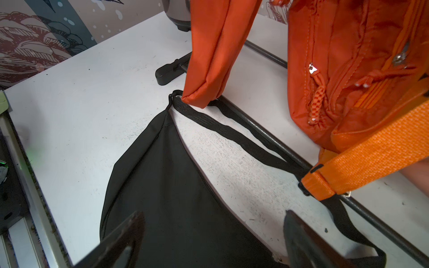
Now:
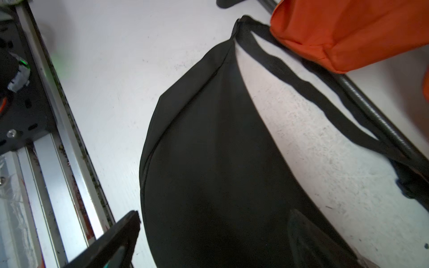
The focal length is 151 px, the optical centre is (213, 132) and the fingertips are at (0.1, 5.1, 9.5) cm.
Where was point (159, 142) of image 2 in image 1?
[115, 201]
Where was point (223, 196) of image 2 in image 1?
[167, 232]
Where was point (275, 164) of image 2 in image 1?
[207, 195]
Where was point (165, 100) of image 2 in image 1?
[118, 166]
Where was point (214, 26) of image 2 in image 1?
[157, 100]
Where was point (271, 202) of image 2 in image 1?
[206, 227]
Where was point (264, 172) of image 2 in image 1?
[200, 204]
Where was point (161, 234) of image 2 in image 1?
out of view
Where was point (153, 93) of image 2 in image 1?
[111, 162]
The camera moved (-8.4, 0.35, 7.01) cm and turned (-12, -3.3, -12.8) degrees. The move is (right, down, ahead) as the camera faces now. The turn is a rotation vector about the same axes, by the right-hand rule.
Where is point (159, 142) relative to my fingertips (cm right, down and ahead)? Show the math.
Match in image 1: (115, 201)
Lens distortion: small
Corrected for the turn = (115, 201) rotated by (12, 3.3, 12.8) degrees = (123, 144)
Shift in x = 123 - 159 = -36 px
Pixels from centre = 123 - 213 = -90 px
Depth = (focal length · move right - pixels from centre · move ahead) / shift = (151 · (-8.4) - (-90) · 7.01) / (-36) = (-1268.4 - (-630.9)) / (-36) = -637.5 / (-36) = 17.7 cm
Right of the camera = (x - centre x) · depth / focal length = (159 - 213) · 17.7 / 151 = -6.3 cm
Down from the camera = (y - centre y) · depth / focal length = (142 - 132) · 17.7 / 151 = 1.2 cm
Offset = (right, down, depth) - fingertips = (-6.3, 1.2, 17.7) - (0.1, 5.1, 9.5) = (-6.4, -3.9, 8.2) cm
If I closed now, would that point be between the fingertips? no
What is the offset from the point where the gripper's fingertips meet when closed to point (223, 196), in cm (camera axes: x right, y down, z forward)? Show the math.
Match in image 1: (167, 232)
Lens distortion: small
Corrected for the turn = (167, 232) rotated by (12, 3.3, 12.8) degrees = (165, 181)
Shift in x = 165 - 223 = -58 px
Pixels from centre = 165 - 213 = -48 px
Depth = (focal length · move right - pixels from centre · move ahead) / shift = (151 · (-8.4) - (-48) · 7.01) / (-58) = (-1268.4 - (-336.48)) / (-58) = -931.92 / (-58) = 16.1 cm
Right of the camera ≈ 1.1 cm
Down from the camera ≈ 6.4 cm
Offset = (right, down, depth) - fingertips = (1.1, 6.4, 16.1) - (0.1, 5.1, 9.5) = (1.0, 1.3, 6.6) cm
If I closed now, would that point be between the fingertips? no
